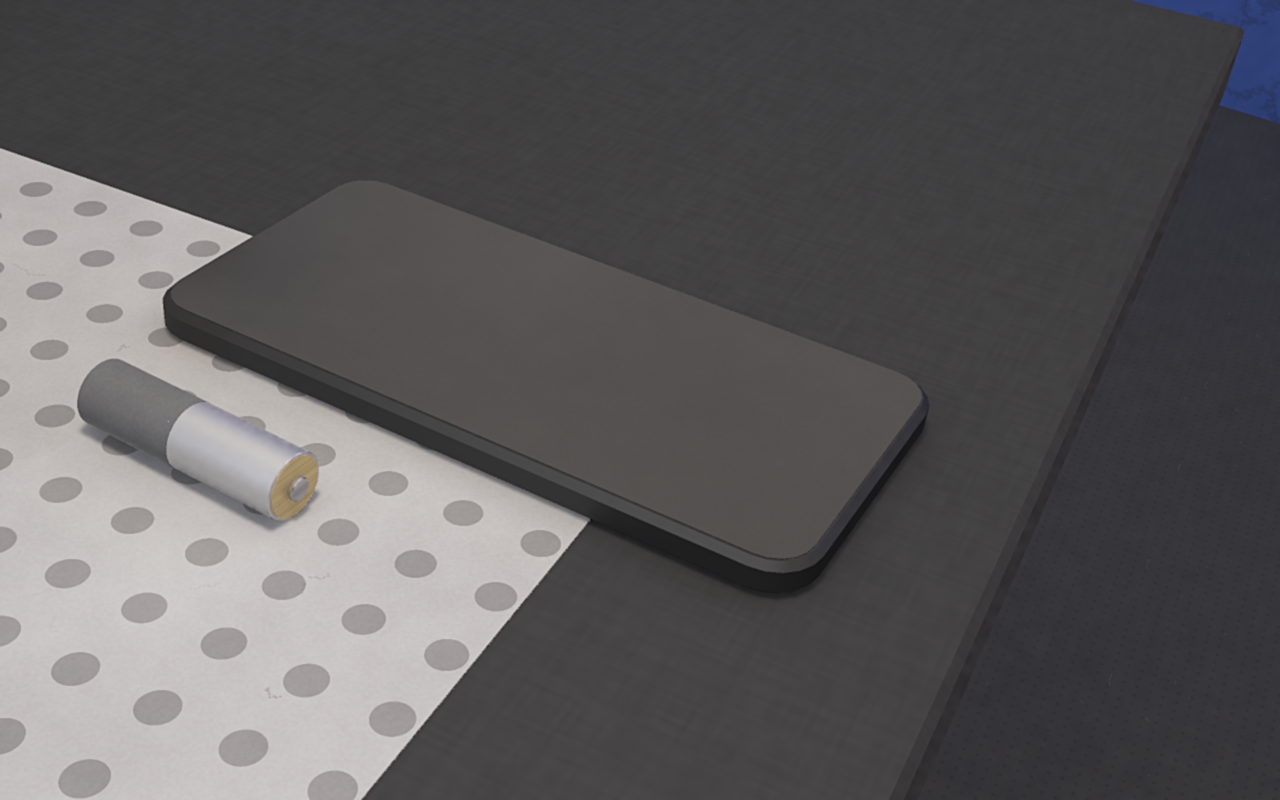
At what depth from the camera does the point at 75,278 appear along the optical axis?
354 millimetres

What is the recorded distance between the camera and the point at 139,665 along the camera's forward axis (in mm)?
260

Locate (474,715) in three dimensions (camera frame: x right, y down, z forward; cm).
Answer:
(-2.8, 5.3, 25.9)

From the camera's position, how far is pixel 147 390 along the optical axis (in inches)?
11.77

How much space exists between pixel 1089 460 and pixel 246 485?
1.681 m

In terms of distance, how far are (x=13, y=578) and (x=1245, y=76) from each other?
2775 mm

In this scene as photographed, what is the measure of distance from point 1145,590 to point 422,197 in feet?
4.728

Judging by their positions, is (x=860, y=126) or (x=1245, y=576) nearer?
(x=860, y=126)

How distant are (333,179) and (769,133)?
12.8cm

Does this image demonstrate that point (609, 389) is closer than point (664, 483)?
No

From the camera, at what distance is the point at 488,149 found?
0.426m

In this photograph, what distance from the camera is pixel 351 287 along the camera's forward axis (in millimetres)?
346

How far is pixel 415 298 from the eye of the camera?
34.5cm

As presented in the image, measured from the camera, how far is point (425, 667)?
26.6cm

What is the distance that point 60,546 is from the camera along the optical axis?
0.282 m

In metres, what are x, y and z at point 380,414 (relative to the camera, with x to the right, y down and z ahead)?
(-0.053, 0.003, 0.315)

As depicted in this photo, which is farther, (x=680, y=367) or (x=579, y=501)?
(x=680, y=367)
